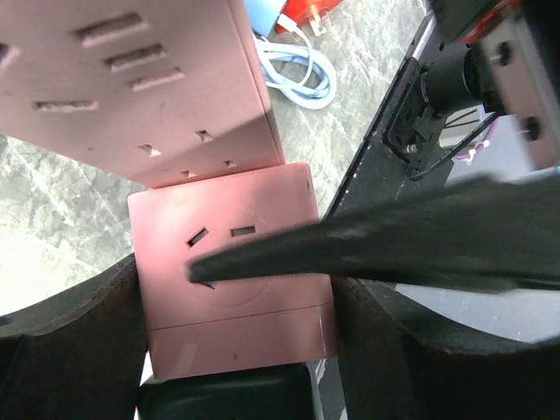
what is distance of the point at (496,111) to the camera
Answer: 412 millimetres from the camera.
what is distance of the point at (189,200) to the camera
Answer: 114 millimetres from the camera.
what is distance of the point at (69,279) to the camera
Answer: 280 millimetres from the camera.
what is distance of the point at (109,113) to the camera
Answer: 69 millimetres from the camera.
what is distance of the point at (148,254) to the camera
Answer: 113 millimetres from the camera.
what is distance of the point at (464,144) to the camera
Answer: 461 millimetres from the camera.
